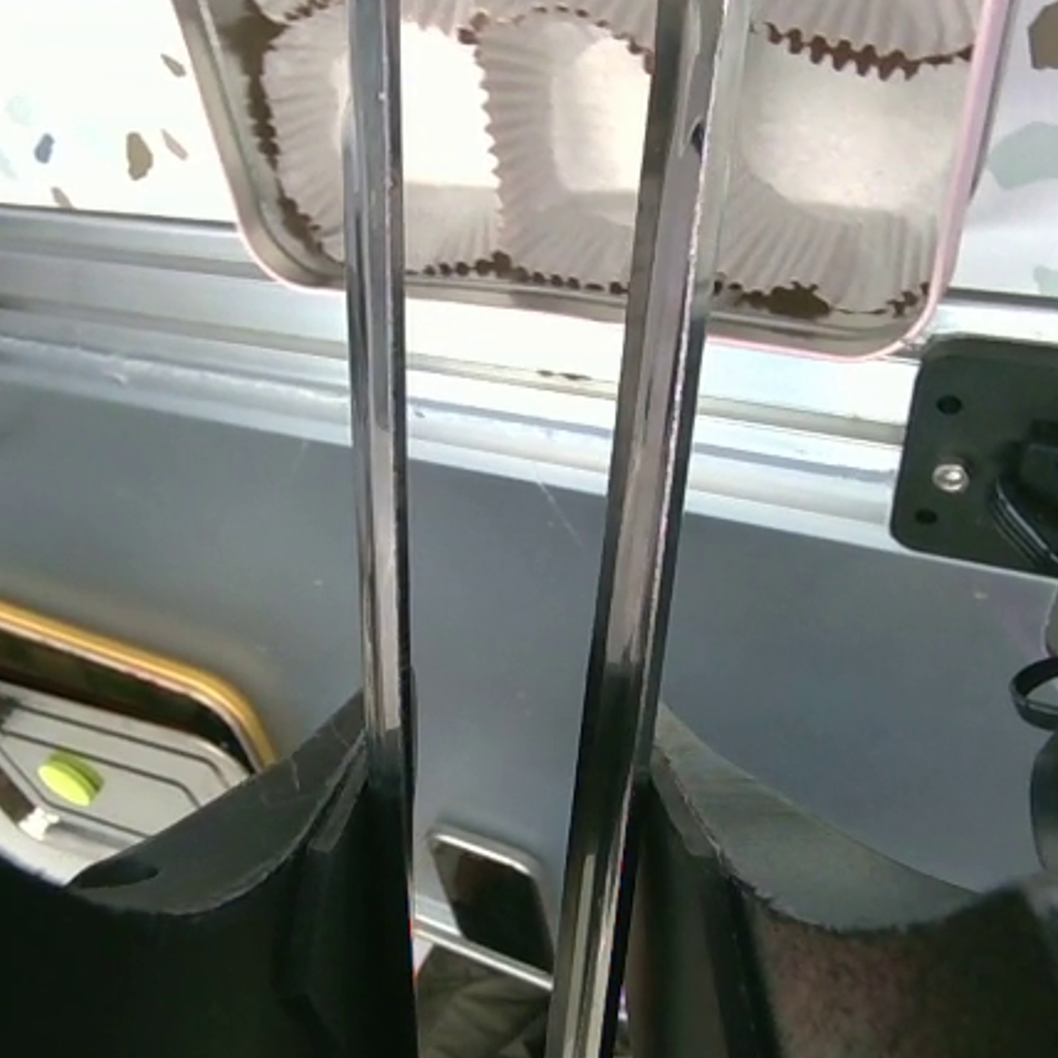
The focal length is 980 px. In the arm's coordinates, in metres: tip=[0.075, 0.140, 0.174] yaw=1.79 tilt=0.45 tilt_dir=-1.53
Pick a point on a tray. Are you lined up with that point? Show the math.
Tray: at (231, 38)
Spot straight below the gripper: (754, 280)
Error right in the image ≈ -0.148 m
Error up in the image ≈ 0.036 m
Image right, in the arm's axes = (cos(yaw), sin(yaw)) = (cos(1.79), sin(1.79)) = (-0.217, 0.976)
Image up, in the arm's axes = (-sin(yaw), cos(yaw)) = (-0.976, -0.217)
Move = error right × image right + error up × image up = -0.148 × (-0.217, 0.976) + 0.036 × (-0.976, -0.217) = (-0.003, -0.152) m
New position = tip + move = (0.075, 0.140) + (-0.003, -0.152) = (0.072, -0.012) m
Distance to move = √((-0.003)² + (-0.152)²) = 0.152 m
Lined up (within 0.02 m)? 0.152 ≥ 0.02, so no
